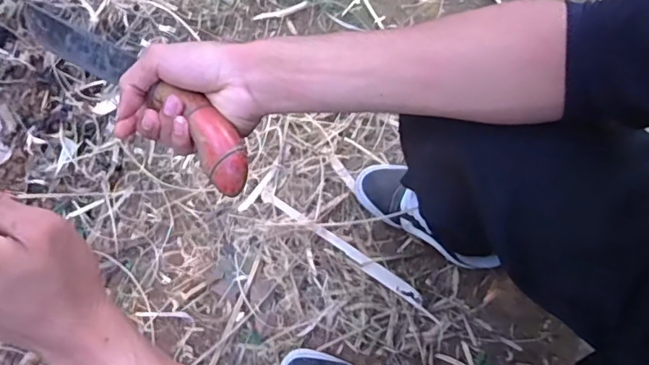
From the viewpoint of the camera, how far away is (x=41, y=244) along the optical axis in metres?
0.288

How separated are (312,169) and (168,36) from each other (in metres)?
0.404

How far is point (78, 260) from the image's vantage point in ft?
0.994

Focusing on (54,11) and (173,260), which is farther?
(54,11)

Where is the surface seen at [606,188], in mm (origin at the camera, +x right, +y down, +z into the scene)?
(233, 5, 425)

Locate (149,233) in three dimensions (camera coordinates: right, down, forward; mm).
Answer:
(-310, 91, 916)

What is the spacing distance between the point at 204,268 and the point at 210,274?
0.053ft

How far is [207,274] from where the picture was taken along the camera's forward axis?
87.7cm

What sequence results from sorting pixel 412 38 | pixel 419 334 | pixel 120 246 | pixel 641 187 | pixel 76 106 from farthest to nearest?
1. pixel 76 106
2. pixel 120 246
3. pixel 419 334
4. pixel 641 187
5. pixel 412 38

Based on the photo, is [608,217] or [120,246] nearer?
[608,217]

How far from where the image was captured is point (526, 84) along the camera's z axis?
37.4cm

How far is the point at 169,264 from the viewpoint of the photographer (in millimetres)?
891

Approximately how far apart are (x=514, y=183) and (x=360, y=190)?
436 mm

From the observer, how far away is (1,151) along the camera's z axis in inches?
38.22

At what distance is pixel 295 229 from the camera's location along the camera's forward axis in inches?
34.19

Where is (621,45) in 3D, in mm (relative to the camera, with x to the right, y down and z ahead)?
(181, -84, 315)

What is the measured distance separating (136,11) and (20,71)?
259 mm

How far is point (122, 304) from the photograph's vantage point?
2.895 feet

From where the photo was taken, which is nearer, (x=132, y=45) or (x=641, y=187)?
(x=641, y=187)

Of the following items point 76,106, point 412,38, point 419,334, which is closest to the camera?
point 412,38

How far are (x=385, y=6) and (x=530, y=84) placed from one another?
710 millimetres

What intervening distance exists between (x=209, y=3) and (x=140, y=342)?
33.23 inches

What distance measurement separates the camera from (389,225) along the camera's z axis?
88.8 cm
